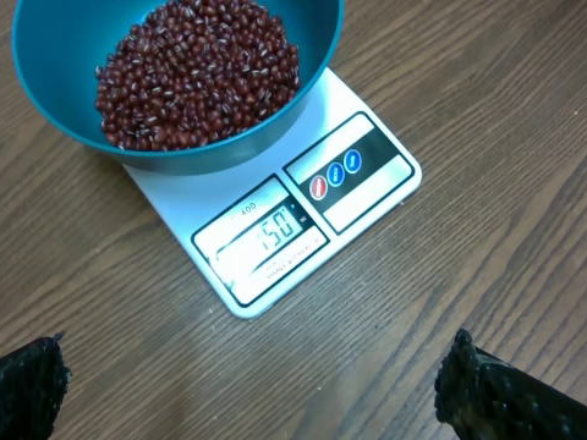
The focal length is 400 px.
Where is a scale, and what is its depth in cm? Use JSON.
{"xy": [262, 218], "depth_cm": 24.8}
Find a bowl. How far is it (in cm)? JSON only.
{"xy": [69, 32], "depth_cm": 23.2}
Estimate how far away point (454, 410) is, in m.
0.095
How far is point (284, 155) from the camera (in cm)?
25.7
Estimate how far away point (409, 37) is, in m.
0.304
